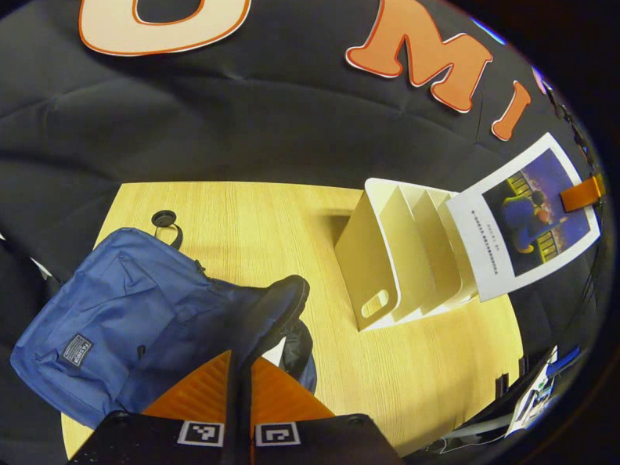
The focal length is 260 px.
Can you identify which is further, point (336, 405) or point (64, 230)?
point (64, 230)

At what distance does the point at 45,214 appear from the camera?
36.1 centimetres

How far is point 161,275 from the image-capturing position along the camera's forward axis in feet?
0.963

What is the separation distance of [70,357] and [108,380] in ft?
0.193

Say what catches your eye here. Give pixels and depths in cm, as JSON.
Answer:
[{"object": "bookshelf", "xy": [400, 262], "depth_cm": 47.4}, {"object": "wooden table", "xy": [243, 215], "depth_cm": 55.1}, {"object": "blue schoolbag", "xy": [110, 325], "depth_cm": 21.3}]

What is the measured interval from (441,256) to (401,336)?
0.636 feet

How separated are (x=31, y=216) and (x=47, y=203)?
0.225 ft

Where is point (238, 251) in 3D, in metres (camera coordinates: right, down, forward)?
(-0.142, 0.043, 0.483)

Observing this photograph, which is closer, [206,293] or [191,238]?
[206,293]

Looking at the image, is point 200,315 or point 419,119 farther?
point 419,119

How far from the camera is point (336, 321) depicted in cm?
44.0

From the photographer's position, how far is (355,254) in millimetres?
482

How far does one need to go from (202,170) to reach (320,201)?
0.309 metres

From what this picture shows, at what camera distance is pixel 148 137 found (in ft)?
1.333

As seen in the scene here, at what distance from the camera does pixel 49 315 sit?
16.3cm

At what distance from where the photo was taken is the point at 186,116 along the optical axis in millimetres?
395

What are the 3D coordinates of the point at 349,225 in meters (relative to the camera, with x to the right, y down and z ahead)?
(0.080, -0.016, 0.500)

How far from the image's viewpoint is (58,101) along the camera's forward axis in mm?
218
